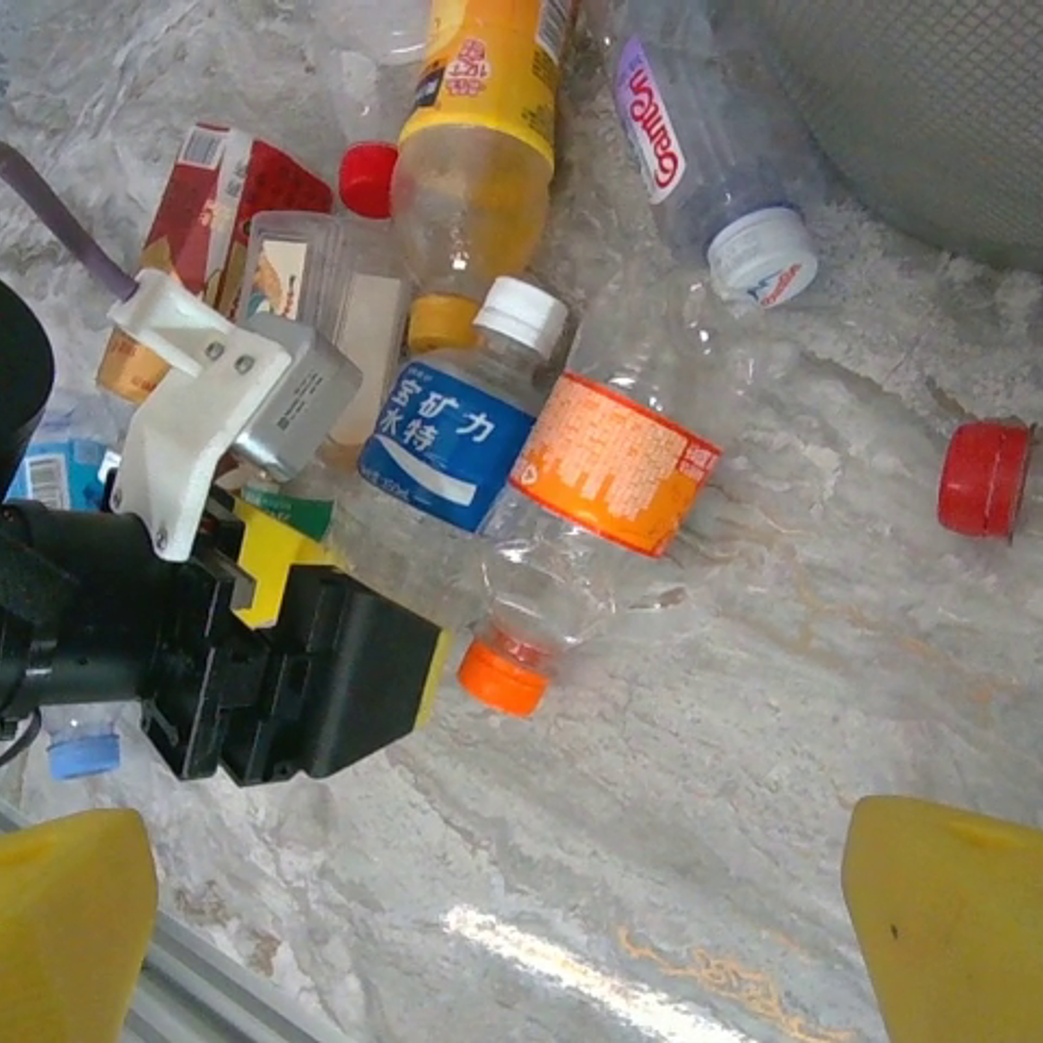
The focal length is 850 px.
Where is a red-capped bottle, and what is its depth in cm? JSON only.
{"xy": [987, 481], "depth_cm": 21.2}
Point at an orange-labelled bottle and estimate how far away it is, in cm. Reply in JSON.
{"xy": [618, 457], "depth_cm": 25.7}
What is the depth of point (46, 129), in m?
0.629
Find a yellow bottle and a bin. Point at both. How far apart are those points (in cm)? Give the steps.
Yellow bottle: pixel (476, 111), depth ≈ 32.0 cm
Bin: pixel (1009, 111), depth ≈ 18.9 cm
Gap in the image plane ≈ 13.7 cm
Depth gap = 32.0 − 18.9 = 13.1 cm
Total distance = √(gap in the image plane² + depth gap²) = √(13.7² + 13.1²) = 19.0 cm
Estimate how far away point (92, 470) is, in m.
0.436
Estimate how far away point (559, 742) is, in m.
0.311
